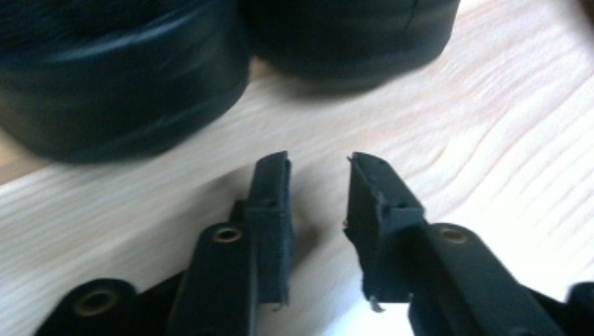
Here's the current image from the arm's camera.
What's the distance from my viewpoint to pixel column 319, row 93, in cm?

14.5 cm

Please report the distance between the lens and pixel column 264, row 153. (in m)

0.129 m

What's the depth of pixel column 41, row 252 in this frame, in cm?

10.3 cm

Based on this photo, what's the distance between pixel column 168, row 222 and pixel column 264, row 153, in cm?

4.2 cm

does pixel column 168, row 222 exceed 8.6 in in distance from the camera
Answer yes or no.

no

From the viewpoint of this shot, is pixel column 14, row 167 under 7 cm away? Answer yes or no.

no

